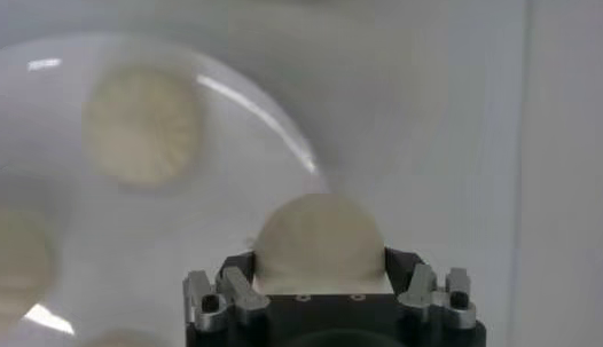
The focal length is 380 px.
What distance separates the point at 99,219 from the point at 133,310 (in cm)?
7.2

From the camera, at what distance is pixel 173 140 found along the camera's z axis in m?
0.285

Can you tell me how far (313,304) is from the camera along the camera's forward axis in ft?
0.517

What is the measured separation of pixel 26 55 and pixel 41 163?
0.070 m

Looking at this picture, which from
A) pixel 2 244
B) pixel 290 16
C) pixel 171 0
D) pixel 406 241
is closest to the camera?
pixel 2 244

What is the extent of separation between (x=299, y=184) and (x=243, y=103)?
0.078 m

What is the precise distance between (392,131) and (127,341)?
280 mm

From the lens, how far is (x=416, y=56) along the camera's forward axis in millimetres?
367

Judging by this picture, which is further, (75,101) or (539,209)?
(539,209)

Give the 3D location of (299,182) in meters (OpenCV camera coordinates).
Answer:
(-0.001, 0.007, 0.308)

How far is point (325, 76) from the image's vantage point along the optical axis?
33.5 centimetres

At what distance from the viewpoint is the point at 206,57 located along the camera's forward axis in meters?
0.282

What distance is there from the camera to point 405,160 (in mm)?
359

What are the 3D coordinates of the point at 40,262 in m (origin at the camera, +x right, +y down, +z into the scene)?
(-0.178, 0.061, 0.256)

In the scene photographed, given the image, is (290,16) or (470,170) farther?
(470,170)

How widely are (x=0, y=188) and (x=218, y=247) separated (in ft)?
0.492

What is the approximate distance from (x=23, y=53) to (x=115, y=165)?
8.9 centimetres

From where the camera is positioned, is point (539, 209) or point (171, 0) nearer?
point (171, 0)

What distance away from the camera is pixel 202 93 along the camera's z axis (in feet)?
0.941

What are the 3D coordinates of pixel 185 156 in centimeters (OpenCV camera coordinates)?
(-8.9, -1.3, 28.9)

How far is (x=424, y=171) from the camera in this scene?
366 mm

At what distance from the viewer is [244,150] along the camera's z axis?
30.0 centimetres

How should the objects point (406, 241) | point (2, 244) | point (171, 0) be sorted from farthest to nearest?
point (406, 241) > point (171, 0) > point (2, 244)
